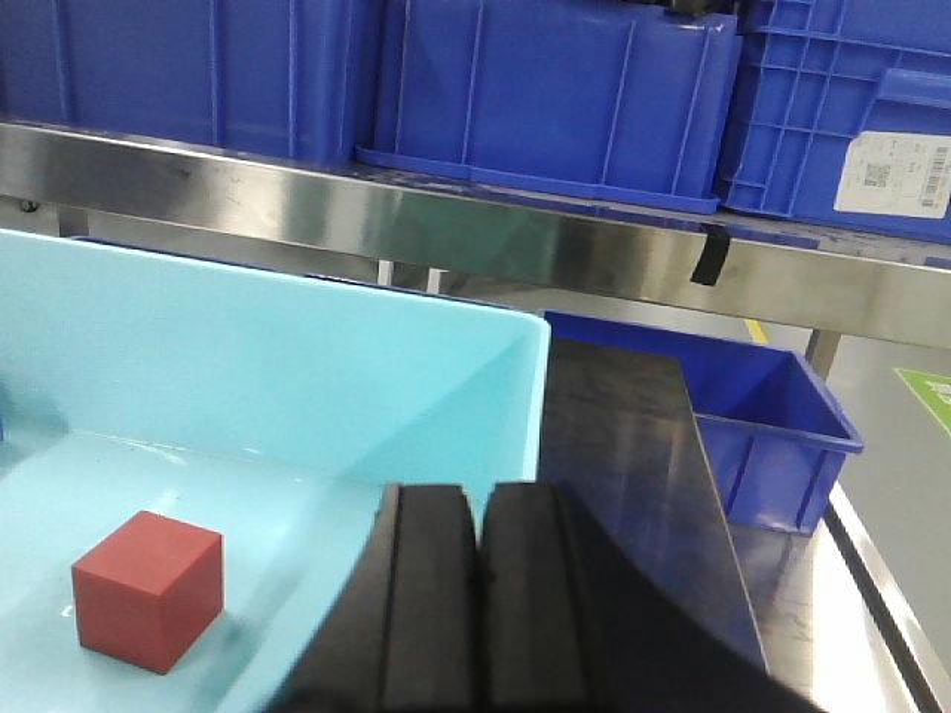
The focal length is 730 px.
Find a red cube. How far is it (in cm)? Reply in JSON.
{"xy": [149, 590], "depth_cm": 23.5}
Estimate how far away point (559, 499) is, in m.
0.102
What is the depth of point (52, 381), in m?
0.360
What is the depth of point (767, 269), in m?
0.539
